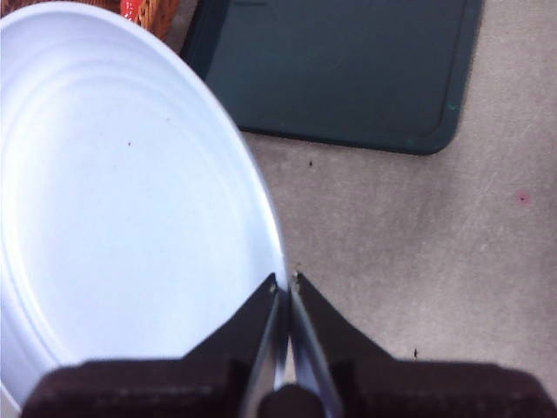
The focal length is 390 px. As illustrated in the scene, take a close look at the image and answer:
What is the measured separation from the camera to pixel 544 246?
0.894ft

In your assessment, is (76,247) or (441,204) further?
(441,204)

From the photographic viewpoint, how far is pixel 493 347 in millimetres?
265

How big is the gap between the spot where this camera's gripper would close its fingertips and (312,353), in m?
0.035

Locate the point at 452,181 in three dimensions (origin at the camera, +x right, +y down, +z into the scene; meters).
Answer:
(0.127, -0.020, 0.301)

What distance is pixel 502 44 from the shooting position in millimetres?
317

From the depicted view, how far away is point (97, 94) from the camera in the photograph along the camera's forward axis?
157 millimetres

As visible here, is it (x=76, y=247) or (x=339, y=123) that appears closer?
(x=76, y=247)

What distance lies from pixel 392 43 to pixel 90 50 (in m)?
0.266

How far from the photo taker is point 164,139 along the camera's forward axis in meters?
0.151

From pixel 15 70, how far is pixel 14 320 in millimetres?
115

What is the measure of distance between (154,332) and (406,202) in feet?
0.690

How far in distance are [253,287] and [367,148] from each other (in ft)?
0.689

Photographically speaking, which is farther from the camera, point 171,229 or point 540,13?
point 540,13

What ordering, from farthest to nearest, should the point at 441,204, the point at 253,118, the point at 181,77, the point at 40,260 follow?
1. the point at 253,118
2. the point at 441,204
3. the point at 40,260
4. the point at 181,77

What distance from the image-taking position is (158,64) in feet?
0.452

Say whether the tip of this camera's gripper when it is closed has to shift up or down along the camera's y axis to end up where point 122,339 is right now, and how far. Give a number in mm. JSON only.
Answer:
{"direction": "down", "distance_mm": 31}

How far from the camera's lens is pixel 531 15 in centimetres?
31.7

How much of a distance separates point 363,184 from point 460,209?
0.075 meters

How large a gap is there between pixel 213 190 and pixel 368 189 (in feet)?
0.633

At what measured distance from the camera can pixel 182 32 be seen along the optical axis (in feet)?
1.354

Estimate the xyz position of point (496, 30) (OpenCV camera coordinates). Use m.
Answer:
(0.172, -0.145, 0.322)

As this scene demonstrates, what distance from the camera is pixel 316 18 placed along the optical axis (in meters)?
0.368

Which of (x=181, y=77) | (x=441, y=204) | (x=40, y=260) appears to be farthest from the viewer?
(x=441, y=204)

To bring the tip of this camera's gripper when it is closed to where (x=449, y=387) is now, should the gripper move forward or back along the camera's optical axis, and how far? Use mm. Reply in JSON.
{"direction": "back", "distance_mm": 69}

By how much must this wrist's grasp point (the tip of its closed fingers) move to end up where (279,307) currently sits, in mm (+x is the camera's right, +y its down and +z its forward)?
(-3, 0, -8)

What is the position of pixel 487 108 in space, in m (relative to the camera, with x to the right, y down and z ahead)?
(0.158, -0.077, 0.308)
